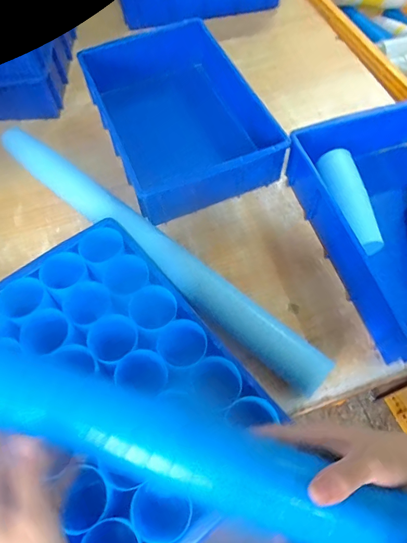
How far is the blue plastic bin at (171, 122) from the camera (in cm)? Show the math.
Edge pixels: (150, 30), (225, 200)
Real span ≈ 35.7 cm
Span in the image = √((225 - 150)² + (200 - 30)²) = 186 px
Focal length ≈ 400 px
Depth = focal length × real span / span in the image = 400 × 35.7 / 186 = 76.8 cm
